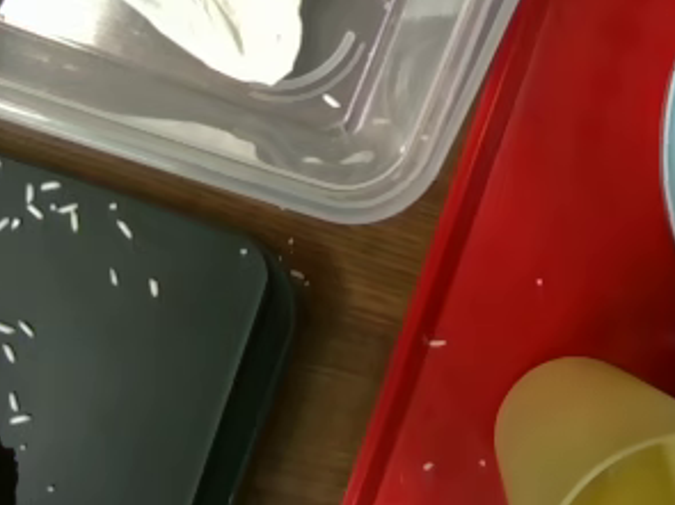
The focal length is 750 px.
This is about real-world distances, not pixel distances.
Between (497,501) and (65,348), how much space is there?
0.168 metres

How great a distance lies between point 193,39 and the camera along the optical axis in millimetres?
231

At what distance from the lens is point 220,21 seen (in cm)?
22.8

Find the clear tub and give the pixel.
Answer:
(401,122)

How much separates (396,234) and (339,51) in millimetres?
67

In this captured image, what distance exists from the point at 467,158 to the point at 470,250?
1.30 inches

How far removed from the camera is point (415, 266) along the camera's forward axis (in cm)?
26.6

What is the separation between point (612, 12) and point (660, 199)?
6.9 centimetres

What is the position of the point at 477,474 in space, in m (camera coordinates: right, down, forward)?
(0.053, 0.082, 0.283)

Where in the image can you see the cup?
(641, 499)

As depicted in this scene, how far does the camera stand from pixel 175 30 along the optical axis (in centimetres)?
23.0

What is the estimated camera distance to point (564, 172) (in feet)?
0.848

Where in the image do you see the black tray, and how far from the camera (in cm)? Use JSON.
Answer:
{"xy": [117, 353], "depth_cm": 26.6}

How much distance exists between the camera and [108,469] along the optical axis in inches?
10.88

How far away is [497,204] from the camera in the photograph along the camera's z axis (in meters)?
0.260

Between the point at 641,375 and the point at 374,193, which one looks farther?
the point at 641,375

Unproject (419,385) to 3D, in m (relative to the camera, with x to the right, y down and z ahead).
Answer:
(0.030, 0.048, 0.274)

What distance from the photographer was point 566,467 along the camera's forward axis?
0.664ft

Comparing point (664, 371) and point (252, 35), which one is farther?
point (664, 371)

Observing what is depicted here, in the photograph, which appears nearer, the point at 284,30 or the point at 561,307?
the point at 284,30
